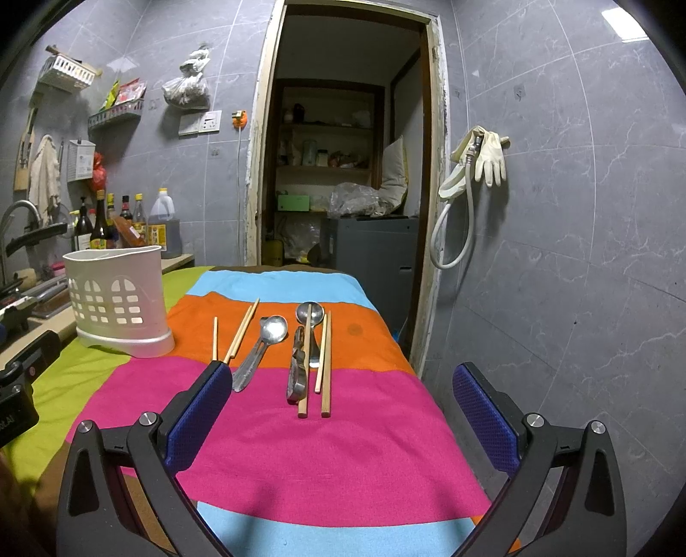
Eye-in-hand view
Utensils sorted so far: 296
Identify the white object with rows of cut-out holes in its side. A plastic basket
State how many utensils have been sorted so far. So far, 296 utensils have been sorted.
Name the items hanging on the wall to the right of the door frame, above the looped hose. Pale rubber gloves
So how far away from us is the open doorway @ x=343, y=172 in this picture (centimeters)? ~210.8cm
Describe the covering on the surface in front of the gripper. Colourful striped cloth
